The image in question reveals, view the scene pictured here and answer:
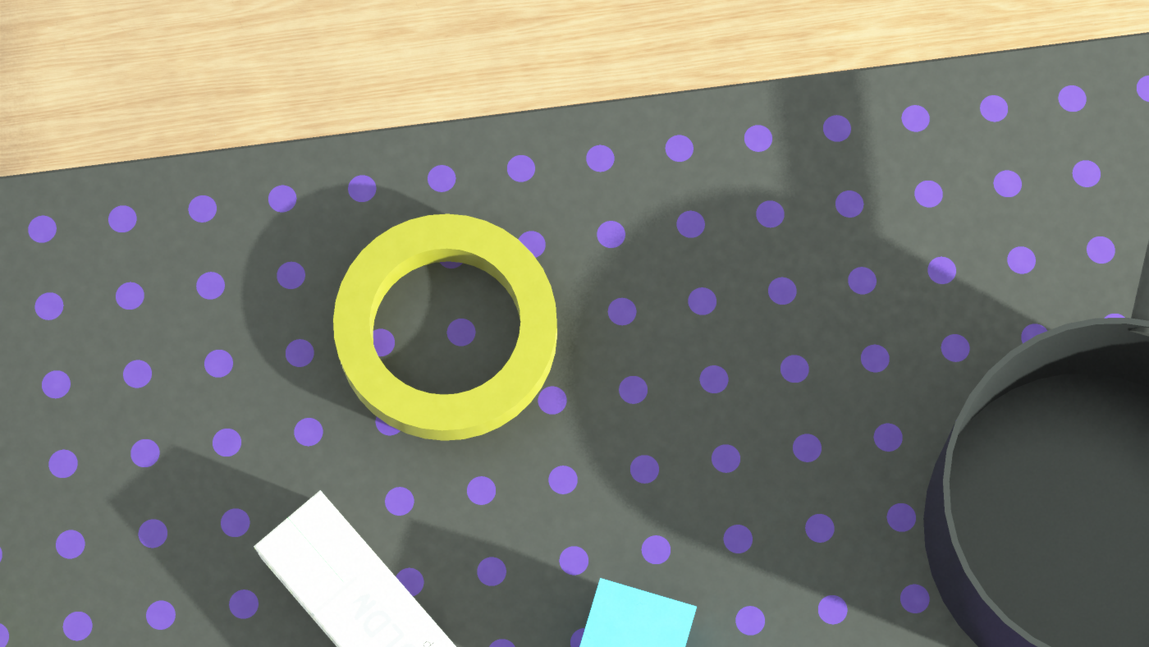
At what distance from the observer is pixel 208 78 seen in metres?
2.376

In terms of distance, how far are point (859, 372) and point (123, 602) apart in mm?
389

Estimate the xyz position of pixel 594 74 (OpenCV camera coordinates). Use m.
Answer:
(0.017, -0.213, 2.378)

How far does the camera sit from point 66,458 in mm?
1407

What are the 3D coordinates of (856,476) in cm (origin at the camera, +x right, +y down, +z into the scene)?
(14.2, 7.7, 140.5)

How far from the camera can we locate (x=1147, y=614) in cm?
138.4

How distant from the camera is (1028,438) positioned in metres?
1.406

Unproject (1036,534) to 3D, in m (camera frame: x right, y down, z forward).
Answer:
(0.231, 0.105, 1.394)

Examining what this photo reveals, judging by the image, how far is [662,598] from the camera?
134.1cm

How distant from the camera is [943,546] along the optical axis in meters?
1.331

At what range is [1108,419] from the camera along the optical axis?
1409 mm

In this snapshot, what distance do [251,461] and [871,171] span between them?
35.3 cm

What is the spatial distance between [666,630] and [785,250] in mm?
220

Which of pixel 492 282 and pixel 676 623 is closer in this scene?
pixel 676 623

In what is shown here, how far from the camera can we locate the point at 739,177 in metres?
1.445

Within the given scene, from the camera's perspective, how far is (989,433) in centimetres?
140.7

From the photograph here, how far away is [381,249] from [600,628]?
22.7 centimetres

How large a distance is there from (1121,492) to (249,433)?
0.441 m

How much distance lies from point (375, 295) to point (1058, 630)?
1.247ft
